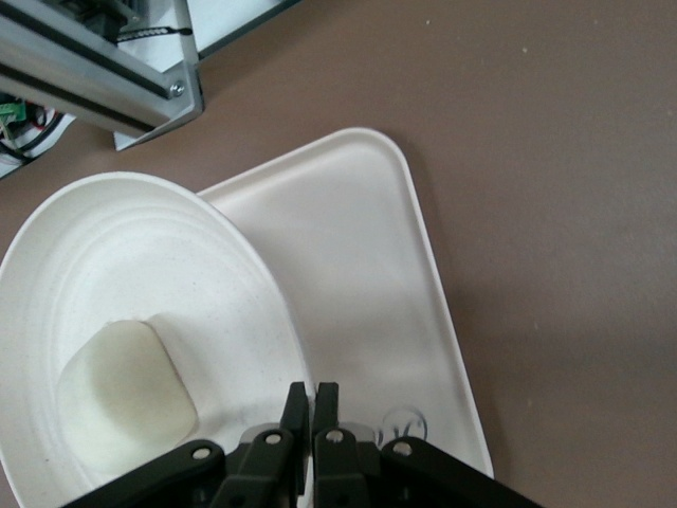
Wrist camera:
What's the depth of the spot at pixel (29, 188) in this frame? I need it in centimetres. 37.6
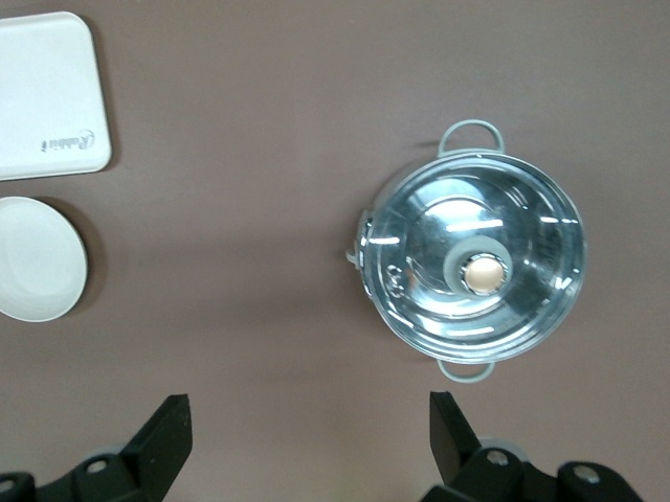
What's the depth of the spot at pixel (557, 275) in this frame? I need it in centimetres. 46.2
